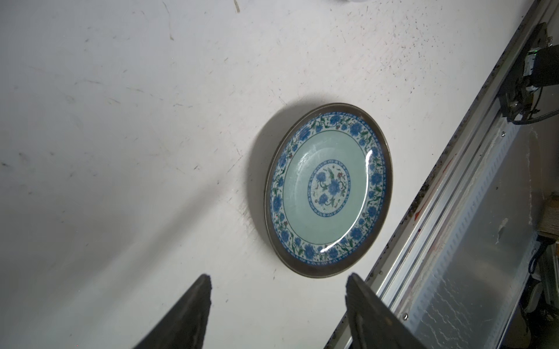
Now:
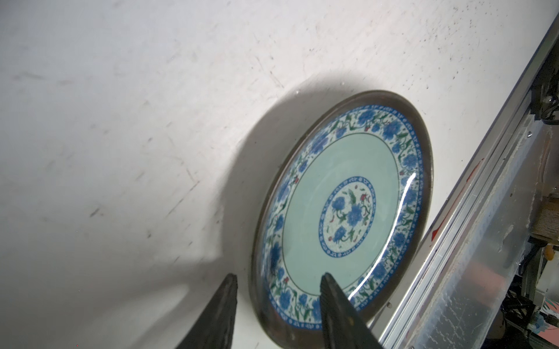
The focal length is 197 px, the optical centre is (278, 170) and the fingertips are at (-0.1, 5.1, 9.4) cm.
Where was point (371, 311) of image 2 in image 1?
[350, 261]
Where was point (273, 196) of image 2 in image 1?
[275, 160]
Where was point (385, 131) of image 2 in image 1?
[351, 130]
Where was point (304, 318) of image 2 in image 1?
[299, 254]
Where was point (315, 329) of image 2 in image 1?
[306, 263]
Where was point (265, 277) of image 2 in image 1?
[272, 213]
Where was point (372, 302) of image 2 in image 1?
[351, 256]
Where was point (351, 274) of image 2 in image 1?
[335, 232]
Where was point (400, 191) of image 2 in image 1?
[370, 174]
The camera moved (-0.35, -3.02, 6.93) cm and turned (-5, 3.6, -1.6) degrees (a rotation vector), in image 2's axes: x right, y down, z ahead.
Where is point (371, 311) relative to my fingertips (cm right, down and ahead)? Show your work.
Match in image 1: (350, 261)
Lens distortion: small
Corrected for the turn = (350, 261) rotated by (5, -3.6, 1.6) degrees = (332, 241)
Disparity in y = 241 - 311 = -70 px
Pixels from centre = 241 - 170 = 71 px
Depth = (focal length · move down - pixels from centre · move ahead) / disparity = (197 · (-3.02) - 71 · 6.93) / (-70) = (-594.94 - 492.03) / (-70) = -1086.97 / (-70) = 15.5 cm
Right of the camera ≈ 7.4 cm
Down from the camera ≈ 10.4 cm
Offset = (right, down, depth) - fingertips = (7.4, 10.4, 15.5) - (-0.1, 5.1, 9.4) = (7.5, 5.3, 6.1) cm
Between the fingers? no
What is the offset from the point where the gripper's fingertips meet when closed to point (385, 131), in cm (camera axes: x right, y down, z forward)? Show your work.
Match in image 1: (351, 130)
Lens distortion: small
Corrected for the turn = (351, 130) rotated by (5, -3.6, 1.6) degrees = (340, 115)
Disparity in x = 340 - 385 = -45 px
Pixels from centre = 340 - 278 = 62 px
Depth = (focal length · move right - pixels from centre · move ahead) / disparity = (197 · (-0.35) - 62 · 6.93) / (-45) = (-68.95 - 429.66) / (-45) = -498.61 / (-45) = 11.1 cm
Right of the camera ≈ 6.1 cm
Down from the camera ≈ -2.0 cm
Offset = (right, down, depth) - fingertips = (6.1, -2.0, 11.1) - (-0.1, 5.1, 9.4) = (6.2, -7.1, 1.7) cm
Between the fingers? no
